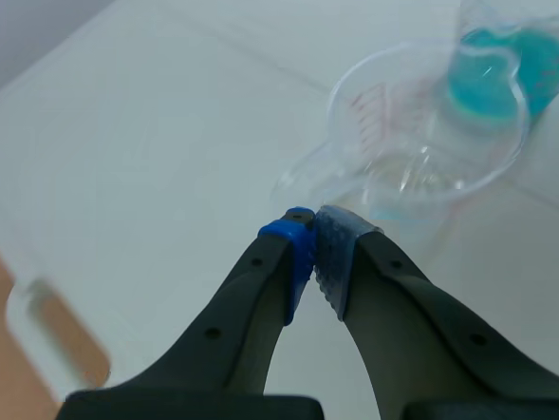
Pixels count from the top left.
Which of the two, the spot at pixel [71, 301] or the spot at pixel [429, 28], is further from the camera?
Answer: the spot at pixel [429, 28]
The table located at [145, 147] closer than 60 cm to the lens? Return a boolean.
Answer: true
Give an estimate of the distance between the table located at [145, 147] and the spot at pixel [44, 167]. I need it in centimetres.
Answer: 9.7 cm
